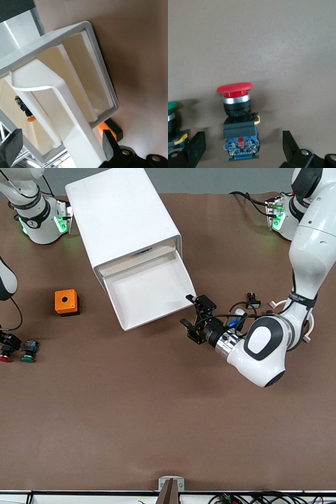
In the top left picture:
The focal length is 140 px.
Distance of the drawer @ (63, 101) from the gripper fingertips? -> about 4.3 centimetres
